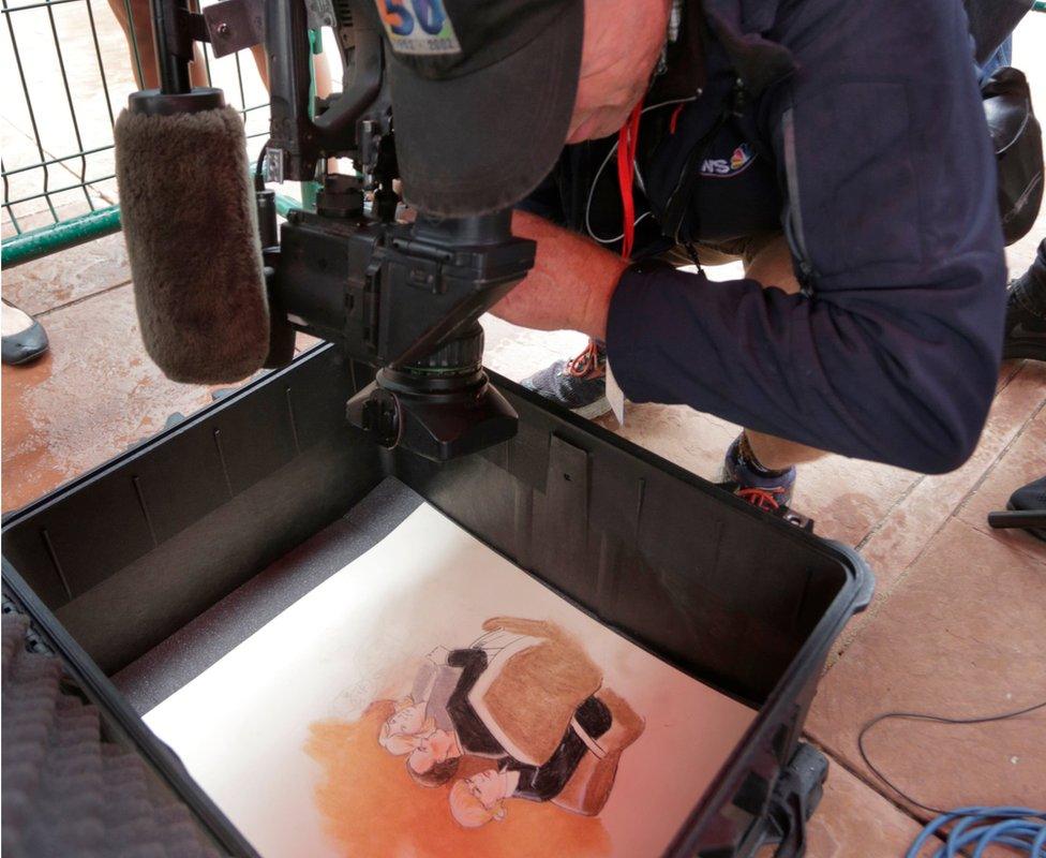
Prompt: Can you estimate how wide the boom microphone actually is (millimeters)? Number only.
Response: 88

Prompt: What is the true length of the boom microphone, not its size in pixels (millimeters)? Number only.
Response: 200

